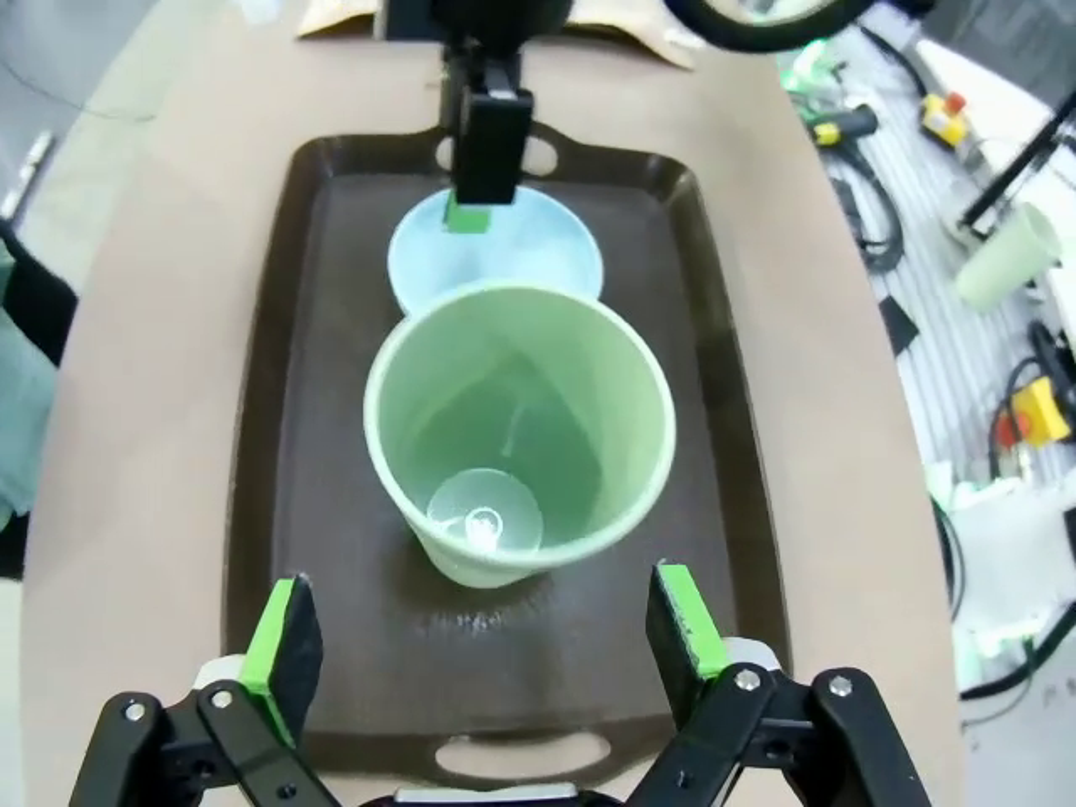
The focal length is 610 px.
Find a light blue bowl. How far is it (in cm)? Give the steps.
Location: (535, 242)
Edge pixels: (388, 255), (593, 238)
Span in pixels = sqrt((593 - 388)**2 + (255 - 238)**2) = 206 px
True span ~ 11.3 cm
Distance from the camera = focal length * true span / span in pixels = 610 * 11.3 / 206 = 33.5 cm
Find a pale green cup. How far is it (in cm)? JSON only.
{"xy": [522, 419], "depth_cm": 26.2}
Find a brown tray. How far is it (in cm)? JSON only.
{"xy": [434, 663], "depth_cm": 28.6}
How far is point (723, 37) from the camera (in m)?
0.257
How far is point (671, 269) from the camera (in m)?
0.403
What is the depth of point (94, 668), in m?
0.252
